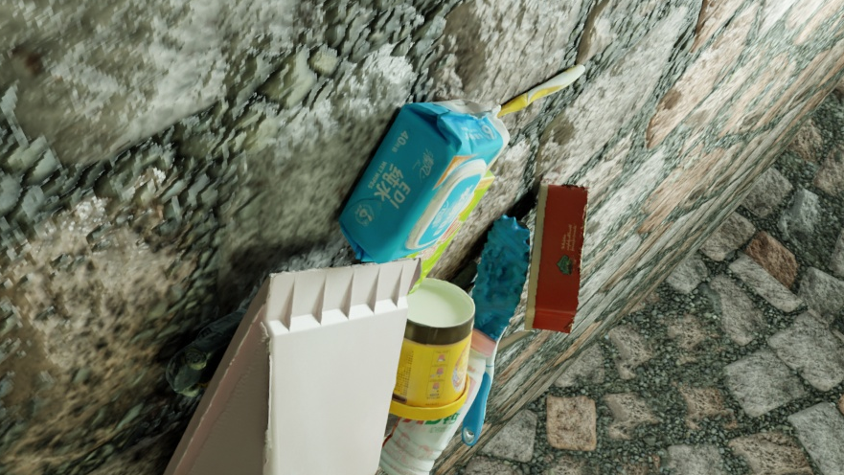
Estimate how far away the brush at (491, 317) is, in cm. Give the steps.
Opposite edges: (519, 222), (461, 436)
Physical span across the line of sight ≈ 27.5 cm
Span in the image = sqrt((519 - 461)^2 + (436 - 222)^2) = 222 px
Focal length ≈ 880 px
Depth = focal length * physical span / span in the image = 880 * 27.5 / 222 = 109.0 cm
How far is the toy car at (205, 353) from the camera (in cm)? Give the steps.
Opposite edges: (241, 308), (188, 397)
Physical span across the line of sight ≈ 7.8 cm
Span in the image = sqrt((241 - 188)^2 + (397 - 308)^2) = 104 px
Depth = focal length * physical span / span in the image = 880 * 7.8 / 104 = 66.0 cm
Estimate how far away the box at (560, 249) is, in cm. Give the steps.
Opposite edges: (564, 184), (550, 331)
Physical span across the line of sight ≈ 17.6 cm
Span in the image = sqrt((564 - 550)^2 + (331 - 184)^2) = 148 px
Depth = focal length * physical span / span in the image = 880 * 17.6 / 148 = 104.6 cm
